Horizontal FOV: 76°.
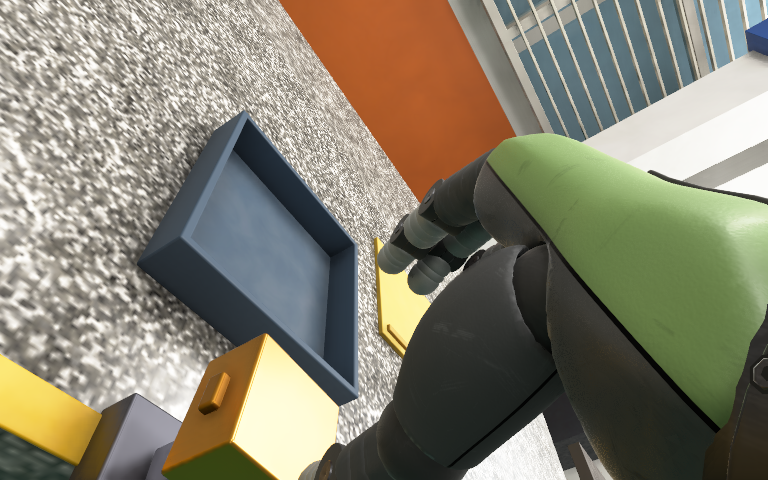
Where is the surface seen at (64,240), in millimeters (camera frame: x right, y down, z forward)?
(-201, 0, 310)

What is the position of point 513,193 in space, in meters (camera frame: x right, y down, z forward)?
(0.029, -0.010, 0.109)

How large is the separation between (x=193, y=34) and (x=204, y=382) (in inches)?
20.50

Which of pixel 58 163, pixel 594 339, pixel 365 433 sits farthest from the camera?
pixel 58 163

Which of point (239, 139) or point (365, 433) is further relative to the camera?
point (239, 139)

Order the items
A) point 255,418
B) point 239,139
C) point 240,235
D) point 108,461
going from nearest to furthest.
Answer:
point 255,418 → point 108,461 → point 240,235 → point 239,139

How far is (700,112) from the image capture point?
7.853 feet

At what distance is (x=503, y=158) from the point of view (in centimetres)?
12.4

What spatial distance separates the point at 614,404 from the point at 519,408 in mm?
28

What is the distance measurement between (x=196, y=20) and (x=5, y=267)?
19.17 inches

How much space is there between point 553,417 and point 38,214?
13.875 feet

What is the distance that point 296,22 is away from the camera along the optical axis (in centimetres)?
273.2

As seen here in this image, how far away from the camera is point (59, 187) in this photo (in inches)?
12.84

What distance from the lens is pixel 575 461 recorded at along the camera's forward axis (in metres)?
2.40

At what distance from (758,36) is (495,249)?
9.824ft

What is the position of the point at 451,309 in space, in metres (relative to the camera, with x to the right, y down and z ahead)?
(0.013, 0.013, 0.094)

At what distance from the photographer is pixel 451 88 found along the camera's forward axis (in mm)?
2988

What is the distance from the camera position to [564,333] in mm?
74

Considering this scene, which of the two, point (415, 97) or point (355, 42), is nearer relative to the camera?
point (355, 42)

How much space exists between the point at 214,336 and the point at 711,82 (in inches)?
114.46

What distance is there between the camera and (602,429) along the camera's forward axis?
68mm

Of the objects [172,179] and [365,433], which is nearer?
[365,433]

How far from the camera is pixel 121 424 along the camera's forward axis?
255mm
